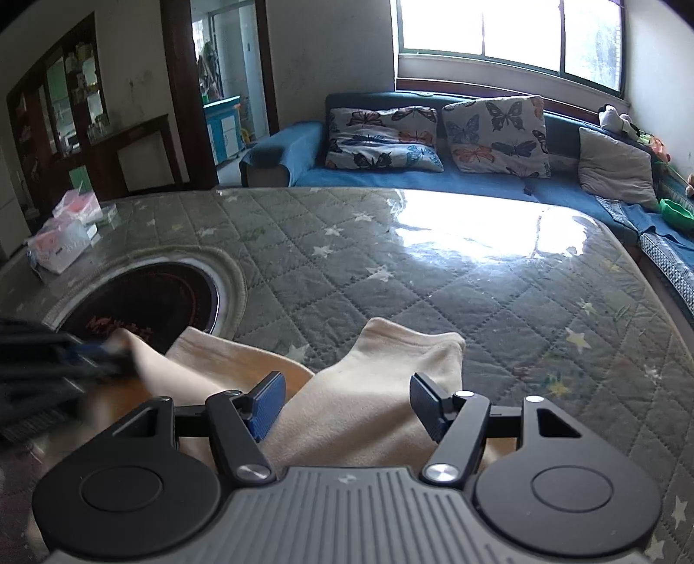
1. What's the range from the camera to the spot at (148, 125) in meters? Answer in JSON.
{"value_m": 1.87}
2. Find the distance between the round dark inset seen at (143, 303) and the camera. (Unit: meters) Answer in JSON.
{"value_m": 0.30}
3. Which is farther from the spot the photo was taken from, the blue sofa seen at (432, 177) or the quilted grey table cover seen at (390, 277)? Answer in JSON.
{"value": "blue sofa"}
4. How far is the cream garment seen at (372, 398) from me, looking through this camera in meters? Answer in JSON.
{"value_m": 0.17}
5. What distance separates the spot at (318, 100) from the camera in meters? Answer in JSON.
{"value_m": 1.78}
